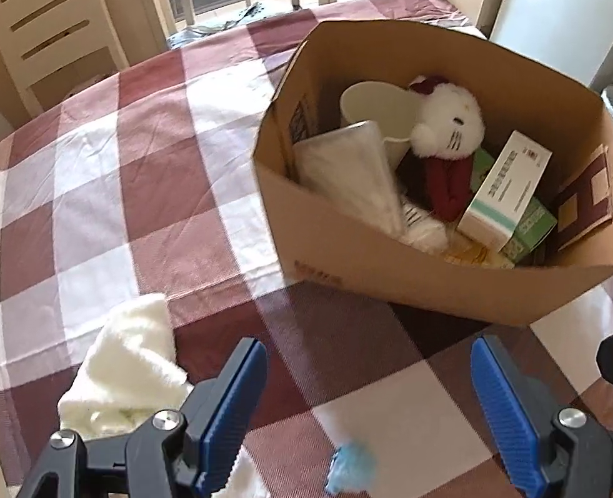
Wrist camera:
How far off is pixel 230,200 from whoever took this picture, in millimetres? 382 mm
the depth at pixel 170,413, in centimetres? 8.2 cm
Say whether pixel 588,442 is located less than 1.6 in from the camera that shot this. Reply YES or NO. NO
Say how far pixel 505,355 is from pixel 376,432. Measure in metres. 0.222 m
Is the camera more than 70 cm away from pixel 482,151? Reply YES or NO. NO
